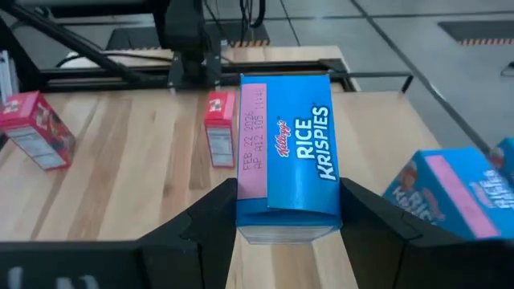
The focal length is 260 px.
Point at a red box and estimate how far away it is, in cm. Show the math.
Location: (33, 127)
Opposite edges: (23, 149), (55, 114)
Size in the image = √((55 − 23)² + (149 − 114)²) = 47 px
Physical size ≈ 7.6 cm
Depth = focal length × physical size ÷ size in the image = 260 × 7.6 ÷ 47 = 42.0 cm
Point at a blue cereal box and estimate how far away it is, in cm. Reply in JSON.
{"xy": [502, 152], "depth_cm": 18.8}
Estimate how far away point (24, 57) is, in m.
0.55
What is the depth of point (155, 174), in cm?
47.1
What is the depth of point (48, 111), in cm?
44.2
